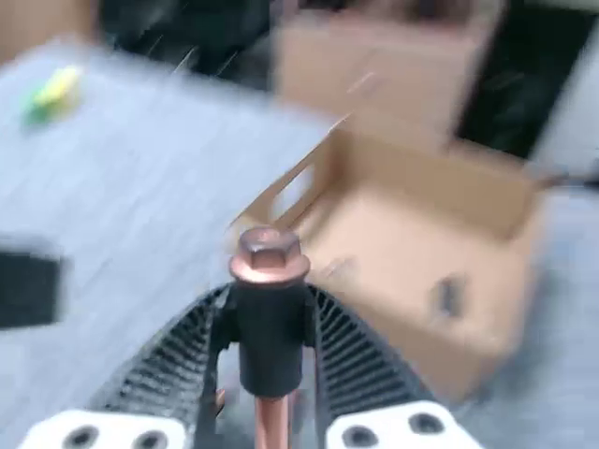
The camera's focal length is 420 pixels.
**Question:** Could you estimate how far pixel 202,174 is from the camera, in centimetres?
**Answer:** 42.5 cm

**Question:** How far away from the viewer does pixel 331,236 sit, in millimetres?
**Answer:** 366 mm

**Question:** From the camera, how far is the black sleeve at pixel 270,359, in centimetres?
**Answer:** 11.8 cm

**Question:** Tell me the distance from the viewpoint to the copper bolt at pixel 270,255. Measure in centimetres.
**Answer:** 10.7 cm

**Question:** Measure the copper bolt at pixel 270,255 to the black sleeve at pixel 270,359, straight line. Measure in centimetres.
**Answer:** 3.2 cm

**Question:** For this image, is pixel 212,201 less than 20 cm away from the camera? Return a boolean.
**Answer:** false

